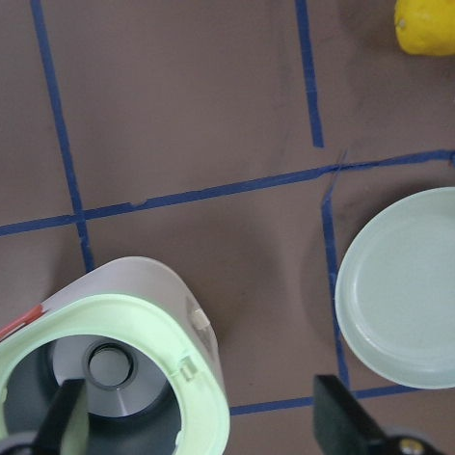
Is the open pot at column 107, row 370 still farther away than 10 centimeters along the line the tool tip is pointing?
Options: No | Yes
Yes
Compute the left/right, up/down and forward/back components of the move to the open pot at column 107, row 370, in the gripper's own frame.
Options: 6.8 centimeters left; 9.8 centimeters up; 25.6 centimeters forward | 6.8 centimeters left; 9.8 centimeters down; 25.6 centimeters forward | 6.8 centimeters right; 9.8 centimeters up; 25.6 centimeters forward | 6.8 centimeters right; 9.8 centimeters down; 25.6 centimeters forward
6.8 centimeters left; 9.8 centimeters down; 25.6 centimeters forward
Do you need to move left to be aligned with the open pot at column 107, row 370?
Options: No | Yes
Yes
